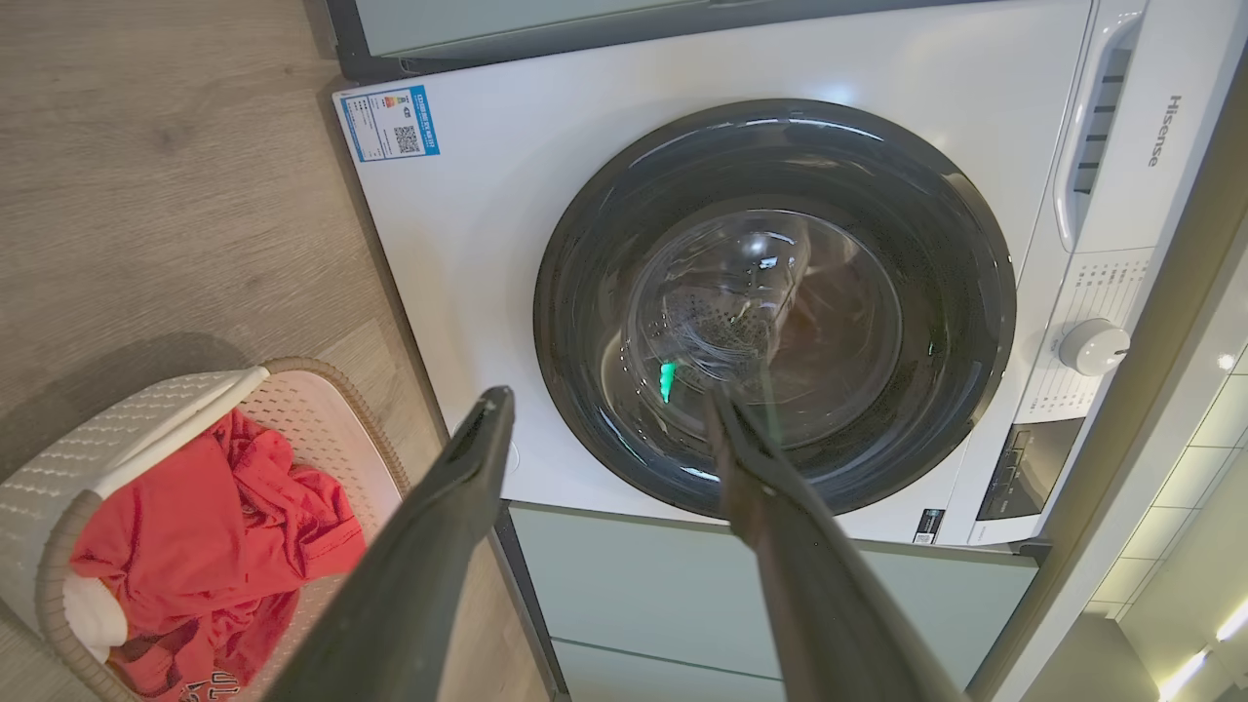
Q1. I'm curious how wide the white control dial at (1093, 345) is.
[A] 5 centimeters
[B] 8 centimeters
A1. [A] 5 centimeters

